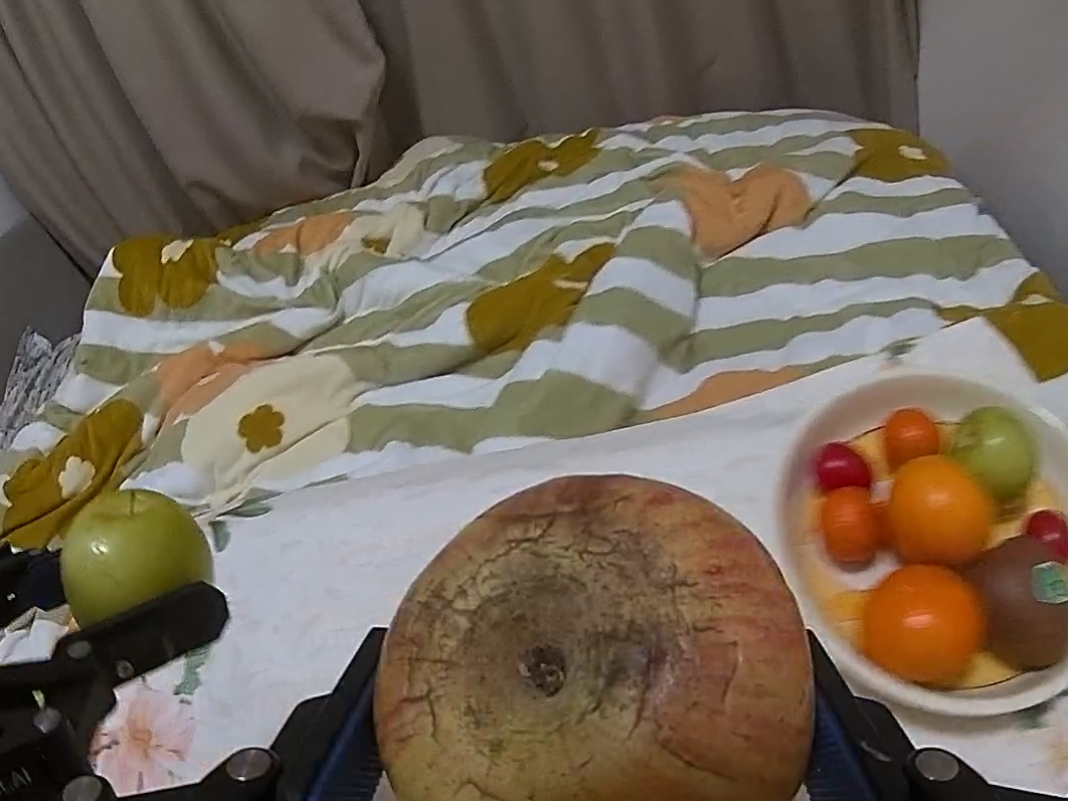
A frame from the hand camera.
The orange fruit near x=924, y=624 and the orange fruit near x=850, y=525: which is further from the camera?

The orange fruit near x=850, y=525 is more distant.

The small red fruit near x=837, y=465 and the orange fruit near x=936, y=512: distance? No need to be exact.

The distance is about 67 millimetres.

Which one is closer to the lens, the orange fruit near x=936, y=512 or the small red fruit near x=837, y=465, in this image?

Should be the orange fruit.

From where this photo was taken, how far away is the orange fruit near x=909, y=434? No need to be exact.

Looks like 292 millimetres.

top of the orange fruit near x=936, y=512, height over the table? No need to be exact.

Its top is 60 millimetres up.

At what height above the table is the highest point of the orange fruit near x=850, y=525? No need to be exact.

Its top is 37 millimetres up.

